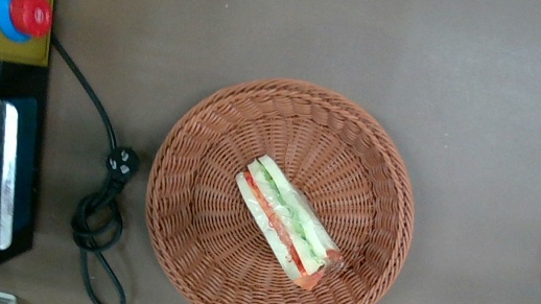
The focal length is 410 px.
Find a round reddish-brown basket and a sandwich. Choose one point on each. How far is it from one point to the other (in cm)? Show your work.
Round reddish-brown basket: at (177, 252), depth ≈ 47.5 cm
Sandwich: at (285, 223), depth ≈ 40.3 cm
Offset across the image ≈ 13.6 cm
Depth offset = 47.5 - 40.3 = 7.2 cm
Straight-line distance = √(offset across the image² + depth offset²) = √(13.6² + 7.2²) = 15.4 cm
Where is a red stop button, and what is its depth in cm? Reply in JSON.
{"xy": [25, 12], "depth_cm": 38.3}
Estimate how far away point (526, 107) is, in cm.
45.3
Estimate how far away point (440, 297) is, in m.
0.513
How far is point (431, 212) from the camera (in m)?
0.488
